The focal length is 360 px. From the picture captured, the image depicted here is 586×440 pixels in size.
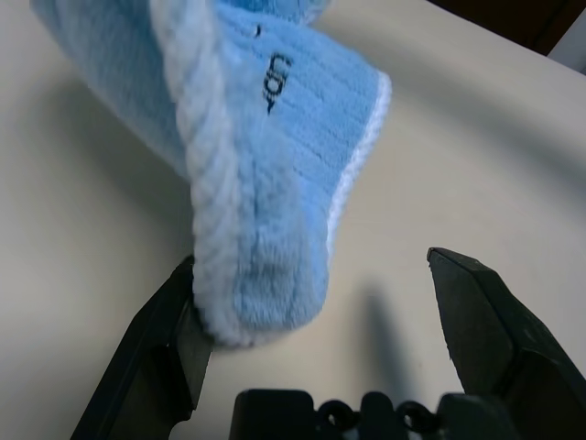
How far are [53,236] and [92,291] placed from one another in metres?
0.027

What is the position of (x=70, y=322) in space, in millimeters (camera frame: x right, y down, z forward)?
(-67, 29, 106)

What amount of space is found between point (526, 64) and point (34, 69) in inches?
21.88

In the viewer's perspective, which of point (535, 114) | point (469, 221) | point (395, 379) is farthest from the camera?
point (535, 114)

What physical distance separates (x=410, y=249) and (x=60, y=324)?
14.3 cm

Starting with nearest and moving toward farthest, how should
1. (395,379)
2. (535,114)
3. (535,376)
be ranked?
(535,376), (395,379), (535,114)

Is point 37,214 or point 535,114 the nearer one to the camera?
point 37,214

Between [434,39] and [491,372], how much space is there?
463 mm

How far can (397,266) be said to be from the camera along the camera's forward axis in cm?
16.3

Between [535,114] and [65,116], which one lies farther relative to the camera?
[535,114]

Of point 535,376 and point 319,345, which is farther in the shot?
point 319,345

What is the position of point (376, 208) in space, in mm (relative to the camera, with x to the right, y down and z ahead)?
(43, -9, 186)

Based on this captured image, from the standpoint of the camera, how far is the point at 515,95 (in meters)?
0.378

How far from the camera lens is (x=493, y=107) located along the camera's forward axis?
1.099ft

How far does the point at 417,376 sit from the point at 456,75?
1.120 feet

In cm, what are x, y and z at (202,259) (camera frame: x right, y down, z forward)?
(-2.4, 0.9, 9.3)

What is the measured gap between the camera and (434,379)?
131 millimetres

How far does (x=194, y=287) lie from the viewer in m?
0.095

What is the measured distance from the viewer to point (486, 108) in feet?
1.085

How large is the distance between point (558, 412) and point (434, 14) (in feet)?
2.000

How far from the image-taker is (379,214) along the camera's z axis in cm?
18.4

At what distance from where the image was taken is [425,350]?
13.7cm

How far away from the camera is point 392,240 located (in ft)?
0.568
